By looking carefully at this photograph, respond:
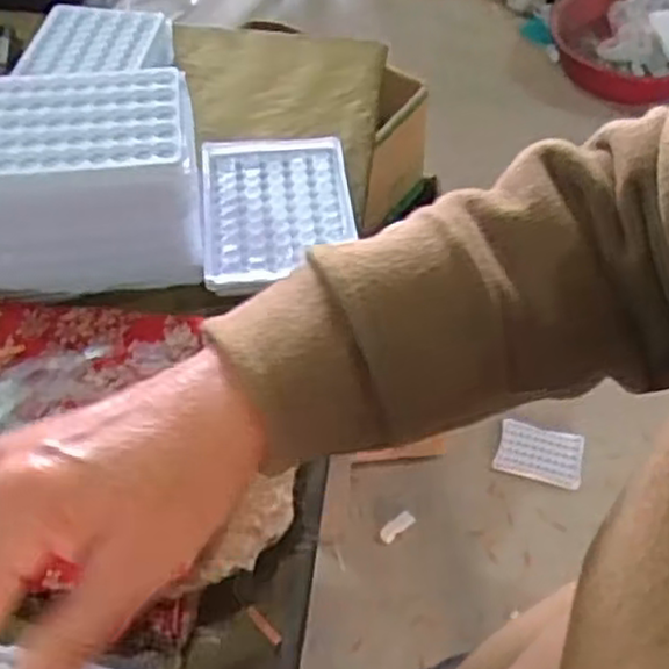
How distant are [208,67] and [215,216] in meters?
0.18

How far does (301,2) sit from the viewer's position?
208.3cm

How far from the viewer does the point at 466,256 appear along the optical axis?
0.32m

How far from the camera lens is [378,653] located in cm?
108.8

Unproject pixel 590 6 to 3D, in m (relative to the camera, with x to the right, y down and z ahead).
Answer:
(0.561, -0.720, 1.861)

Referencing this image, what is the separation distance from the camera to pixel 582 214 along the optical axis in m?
0.33

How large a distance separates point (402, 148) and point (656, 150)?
747mm

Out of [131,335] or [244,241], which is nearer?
[131,335]

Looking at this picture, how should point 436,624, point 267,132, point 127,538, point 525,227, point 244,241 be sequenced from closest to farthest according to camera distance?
point 127,538 < point 525,227 < point 244,241 < point 267,132 < point 436,624

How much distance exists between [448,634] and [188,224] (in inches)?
30.87

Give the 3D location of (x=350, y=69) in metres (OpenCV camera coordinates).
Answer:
(0.012, -0.204, 0.661)

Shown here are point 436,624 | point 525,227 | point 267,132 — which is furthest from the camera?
point 436,624

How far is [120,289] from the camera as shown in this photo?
0.52 m

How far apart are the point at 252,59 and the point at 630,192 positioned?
41.6 cm

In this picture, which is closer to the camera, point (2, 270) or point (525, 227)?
point (525, 227)

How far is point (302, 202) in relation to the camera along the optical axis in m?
0.55

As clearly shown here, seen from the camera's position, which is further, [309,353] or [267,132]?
[267,132]

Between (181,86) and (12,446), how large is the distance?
279 millimetres

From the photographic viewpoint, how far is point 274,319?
1.024 ft

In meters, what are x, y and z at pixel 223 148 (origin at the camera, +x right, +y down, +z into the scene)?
(-0.074, -0.125, 0.581)

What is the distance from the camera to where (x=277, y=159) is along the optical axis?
582 mm

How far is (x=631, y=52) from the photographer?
179.8 cm

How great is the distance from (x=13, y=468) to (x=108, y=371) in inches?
7.85
